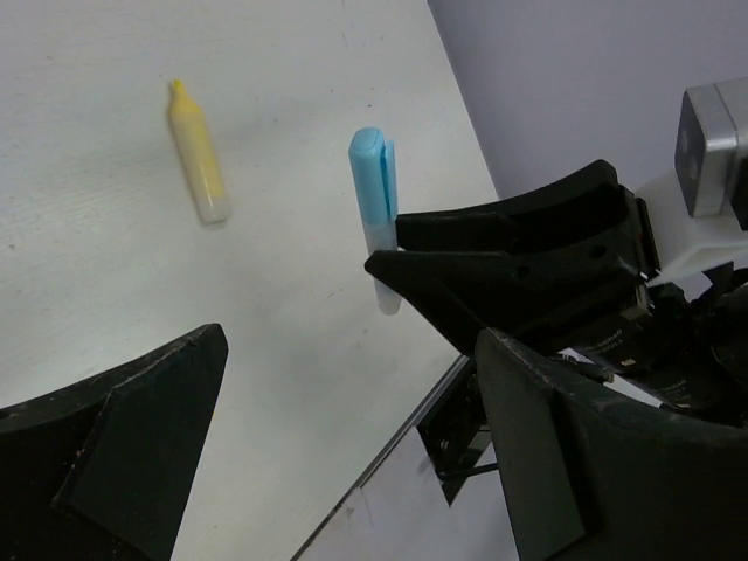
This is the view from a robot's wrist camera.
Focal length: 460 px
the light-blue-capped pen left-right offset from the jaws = right: 0.7 cm
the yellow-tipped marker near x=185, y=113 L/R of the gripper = left
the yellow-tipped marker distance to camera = 32.3 cm
